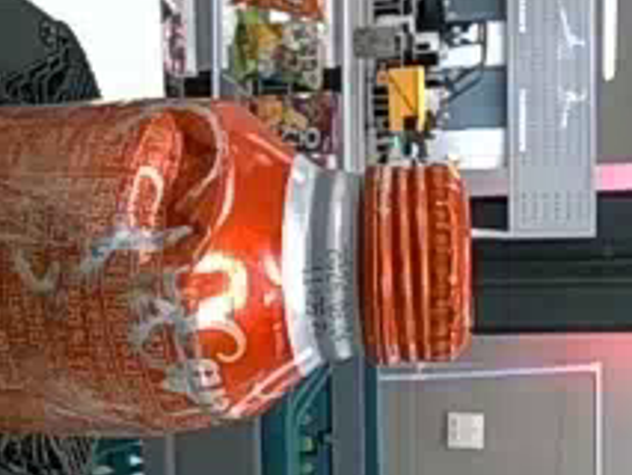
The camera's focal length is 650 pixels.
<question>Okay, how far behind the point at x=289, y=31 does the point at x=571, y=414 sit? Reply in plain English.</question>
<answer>My estimate is 0.61 m.</answer>
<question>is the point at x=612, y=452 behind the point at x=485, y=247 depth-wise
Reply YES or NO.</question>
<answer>YES</answer>
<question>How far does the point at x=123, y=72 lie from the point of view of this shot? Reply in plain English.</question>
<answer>About 0.61 m.</answer>
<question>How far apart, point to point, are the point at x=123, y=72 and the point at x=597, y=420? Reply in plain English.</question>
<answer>Approximately 1.91 m.</answer>
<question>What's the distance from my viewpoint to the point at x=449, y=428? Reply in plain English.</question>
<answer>2.21 m from the camera.</answer>
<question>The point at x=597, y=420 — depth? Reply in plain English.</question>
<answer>The point at x=597, y=420 sits about 2.00 m away.</answer>
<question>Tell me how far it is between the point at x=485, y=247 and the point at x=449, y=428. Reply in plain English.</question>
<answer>Roughly 0.99 m in a straight line.</answer>
